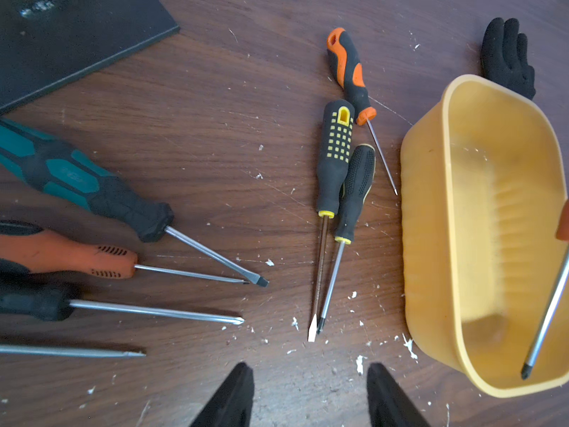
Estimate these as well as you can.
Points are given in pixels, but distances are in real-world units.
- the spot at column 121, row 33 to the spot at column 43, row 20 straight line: 1.6 in
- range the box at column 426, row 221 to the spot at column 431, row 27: 10.4 in
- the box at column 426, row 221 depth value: 7.5 in
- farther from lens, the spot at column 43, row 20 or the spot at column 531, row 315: the spot at column 531, row 315
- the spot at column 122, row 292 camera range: 6.5 in
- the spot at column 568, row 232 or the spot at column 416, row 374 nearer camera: the spot at column 568, row 232
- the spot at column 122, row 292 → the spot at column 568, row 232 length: 12.2 in
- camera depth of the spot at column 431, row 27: 12.0 in
